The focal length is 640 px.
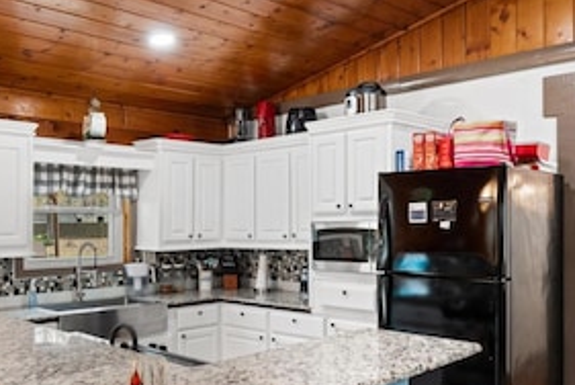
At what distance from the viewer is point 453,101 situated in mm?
4220

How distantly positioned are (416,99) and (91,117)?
7.48 feet

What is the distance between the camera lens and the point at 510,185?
315cm

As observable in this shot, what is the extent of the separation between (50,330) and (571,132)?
3.01 meters

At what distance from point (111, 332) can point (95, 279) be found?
76 centimetres

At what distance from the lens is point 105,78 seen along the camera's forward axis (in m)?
4.51

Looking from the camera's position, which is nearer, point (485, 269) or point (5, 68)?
point (485, 269)

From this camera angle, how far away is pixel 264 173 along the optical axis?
5.01 metres

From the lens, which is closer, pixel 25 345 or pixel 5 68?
pixel 25 345

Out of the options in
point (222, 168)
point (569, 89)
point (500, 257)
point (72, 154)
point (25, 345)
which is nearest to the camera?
point (25, 345)

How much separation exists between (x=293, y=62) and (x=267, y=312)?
6.12 feet

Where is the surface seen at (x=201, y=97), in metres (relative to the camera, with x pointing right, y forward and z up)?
(-0.70, 5.23, 0.76)

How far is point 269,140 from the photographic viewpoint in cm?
498

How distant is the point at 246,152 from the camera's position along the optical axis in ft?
16.9

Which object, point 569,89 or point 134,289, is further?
point 134,289

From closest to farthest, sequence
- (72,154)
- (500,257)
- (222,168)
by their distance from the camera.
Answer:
(500,257)
(72,154)
(222,168)

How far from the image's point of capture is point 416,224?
343cm

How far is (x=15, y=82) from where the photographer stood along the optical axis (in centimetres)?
432

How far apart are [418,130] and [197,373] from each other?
3.01 m

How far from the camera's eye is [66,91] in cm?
459

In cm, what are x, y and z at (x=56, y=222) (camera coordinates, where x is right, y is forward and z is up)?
(-173, 470, -23)

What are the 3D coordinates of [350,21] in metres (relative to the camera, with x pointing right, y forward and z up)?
(0.41, 4.32, 1.12)

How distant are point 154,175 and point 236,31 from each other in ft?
4.57
